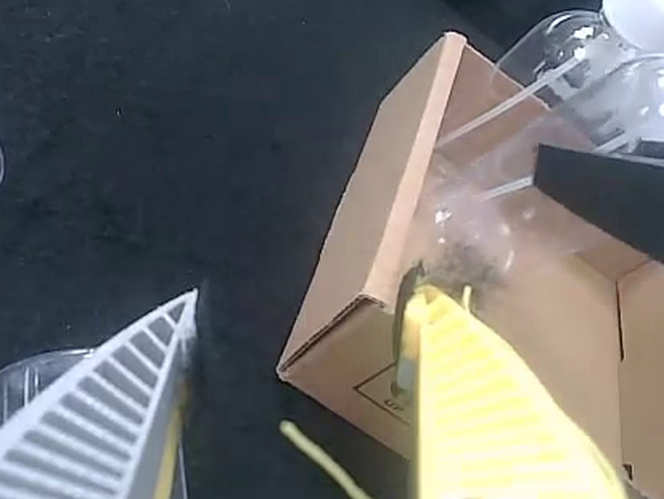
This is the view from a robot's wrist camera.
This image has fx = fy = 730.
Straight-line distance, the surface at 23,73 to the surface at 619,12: 18.5 cm.
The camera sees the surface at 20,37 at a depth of 22.0 cm.
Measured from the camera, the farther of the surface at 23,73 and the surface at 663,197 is the surface at 23,73.
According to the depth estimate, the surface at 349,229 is 22.8 cm from the camera.
